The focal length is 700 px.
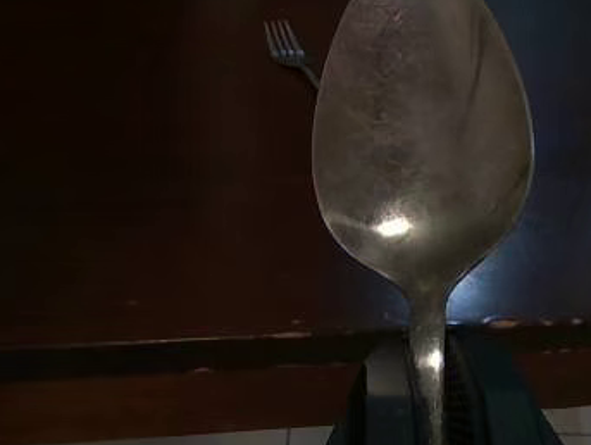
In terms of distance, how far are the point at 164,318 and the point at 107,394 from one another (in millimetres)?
34

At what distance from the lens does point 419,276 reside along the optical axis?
0.123m

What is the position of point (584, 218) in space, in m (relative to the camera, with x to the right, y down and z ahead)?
(0.142, -0.002, 0.335)

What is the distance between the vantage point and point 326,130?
137 millimetres

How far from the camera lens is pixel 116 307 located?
268mm

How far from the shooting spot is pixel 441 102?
0.423ft

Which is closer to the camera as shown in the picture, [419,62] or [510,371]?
[510,371]

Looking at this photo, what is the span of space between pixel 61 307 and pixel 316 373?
3.88 inches

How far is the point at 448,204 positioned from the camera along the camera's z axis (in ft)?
0.410

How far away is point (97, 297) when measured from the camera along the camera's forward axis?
10.74 inches

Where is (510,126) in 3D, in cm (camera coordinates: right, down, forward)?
(4.0, -1.8, 12.9)

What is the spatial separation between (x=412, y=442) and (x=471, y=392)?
1.1 cm

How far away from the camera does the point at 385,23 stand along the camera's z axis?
5.40 inches

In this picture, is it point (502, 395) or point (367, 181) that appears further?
point (367, 181)

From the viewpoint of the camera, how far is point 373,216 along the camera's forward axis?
129 millimetres

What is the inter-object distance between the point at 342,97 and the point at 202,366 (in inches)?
5.88

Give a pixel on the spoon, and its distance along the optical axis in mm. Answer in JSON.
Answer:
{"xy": [426, 133], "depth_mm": 128}

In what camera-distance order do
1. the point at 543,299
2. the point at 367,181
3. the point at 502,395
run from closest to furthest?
1. the point at 502,395
2. the point at 367,181
3. the point at 543,299
